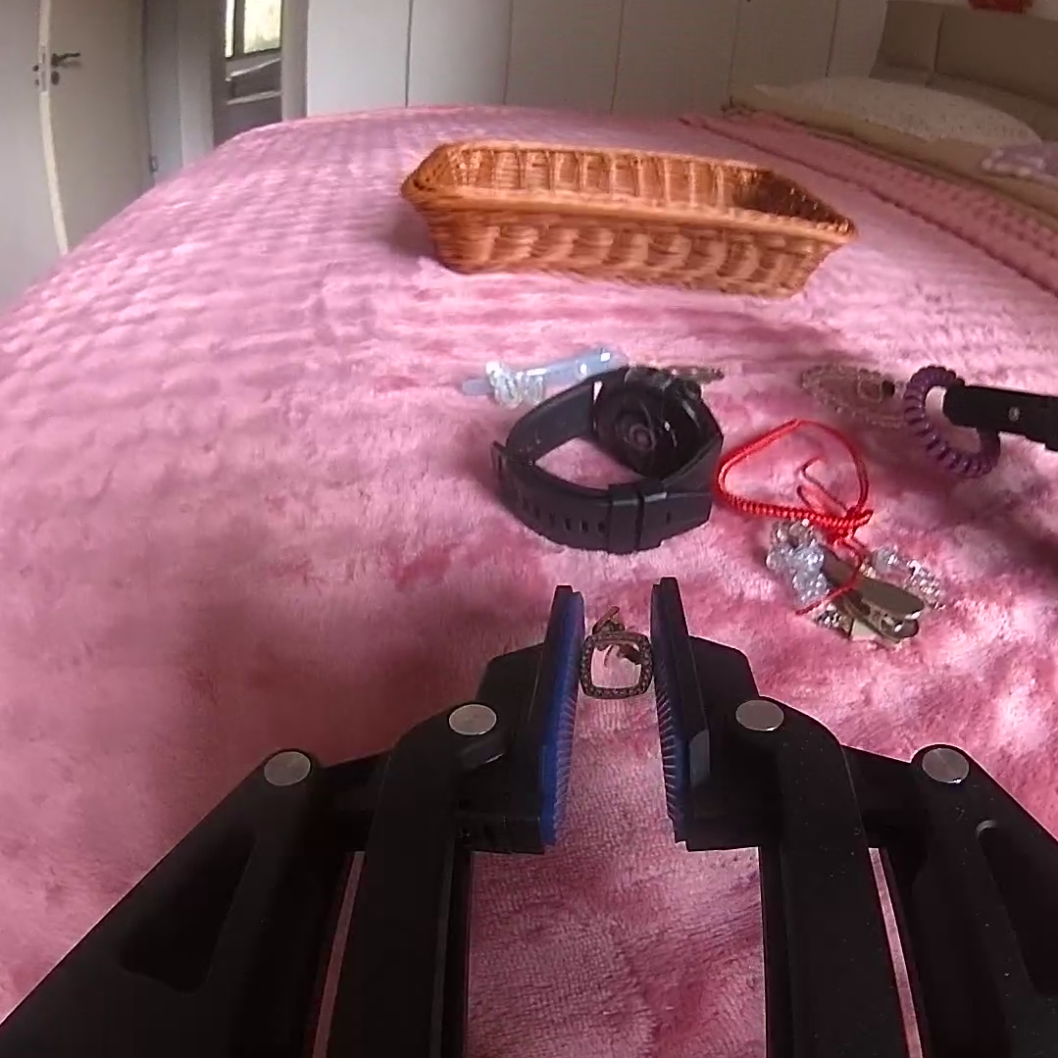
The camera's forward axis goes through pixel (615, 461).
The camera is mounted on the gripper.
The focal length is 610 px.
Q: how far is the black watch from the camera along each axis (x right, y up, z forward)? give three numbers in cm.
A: 1.0, 1.2, 20.8
